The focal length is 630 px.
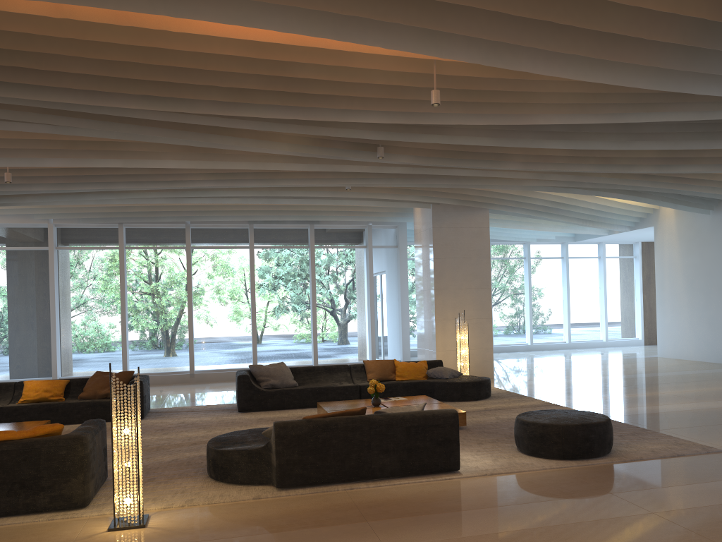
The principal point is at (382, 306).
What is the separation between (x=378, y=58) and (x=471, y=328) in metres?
7.60

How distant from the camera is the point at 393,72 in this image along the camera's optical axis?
20.4ft

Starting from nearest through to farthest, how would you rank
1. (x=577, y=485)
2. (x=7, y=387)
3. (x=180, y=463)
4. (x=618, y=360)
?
(x=577, y=485), (x=180, y=463), (x=7, y=387), (x=618, y=360)

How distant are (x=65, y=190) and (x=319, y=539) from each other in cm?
806

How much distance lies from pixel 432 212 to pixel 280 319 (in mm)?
4439

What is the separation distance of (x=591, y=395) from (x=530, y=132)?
4644 millimetres

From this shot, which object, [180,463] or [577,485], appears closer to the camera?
[577,485]

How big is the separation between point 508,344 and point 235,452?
15491 mm

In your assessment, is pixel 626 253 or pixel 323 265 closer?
pixel 323 265

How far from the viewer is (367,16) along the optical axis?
441cm

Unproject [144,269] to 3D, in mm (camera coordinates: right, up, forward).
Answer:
(-5253, 834, 13775)

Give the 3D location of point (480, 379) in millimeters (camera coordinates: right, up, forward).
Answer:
(1585, -1169, 10130)

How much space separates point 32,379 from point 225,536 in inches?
426

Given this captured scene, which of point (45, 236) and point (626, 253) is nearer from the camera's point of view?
point (45, 236)

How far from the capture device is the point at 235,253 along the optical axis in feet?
46.8

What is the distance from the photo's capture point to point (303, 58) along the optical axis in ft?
19.1

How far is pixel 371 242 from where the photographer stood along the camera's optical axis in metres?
14.8

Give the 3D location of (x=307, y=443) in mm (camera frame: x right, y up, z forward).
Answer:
(-644, -1161, 5325)

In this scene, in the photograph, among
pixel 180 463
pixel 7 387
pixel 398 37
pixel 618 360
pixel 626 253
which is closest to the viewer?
pixel 398 37

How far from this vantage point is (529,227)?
16.7m

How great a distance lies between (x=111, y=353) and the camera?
13.6m

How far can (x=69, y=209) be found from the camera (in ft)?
42.1

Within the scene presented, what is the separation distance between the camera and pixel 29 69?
548 cm
